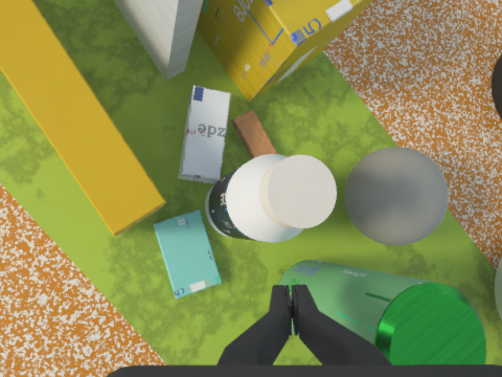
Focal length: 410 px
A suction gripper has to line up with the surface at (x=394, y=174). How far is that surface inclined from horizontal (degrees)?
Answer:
37
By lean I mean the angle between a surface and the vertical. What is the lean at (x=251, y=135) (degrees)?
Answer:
89
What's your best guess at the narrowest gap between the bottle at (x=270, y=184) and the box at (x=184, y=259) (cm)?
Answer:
0.4
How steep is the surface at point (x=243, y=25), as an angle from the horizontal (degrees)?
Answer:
90
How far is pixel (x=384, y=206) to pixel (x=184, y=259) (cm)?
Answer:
13.0
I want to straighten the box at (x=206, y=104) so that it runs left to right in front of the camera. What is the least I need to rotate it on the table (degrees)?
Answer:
83
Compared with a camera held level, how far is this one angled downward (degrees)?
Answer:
74
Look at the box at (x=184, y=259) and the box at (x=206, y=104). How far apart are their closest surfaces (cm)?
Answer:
1.9
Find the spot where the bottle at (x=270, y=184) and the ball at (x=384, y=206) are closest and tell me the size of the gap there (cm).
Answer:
4.7
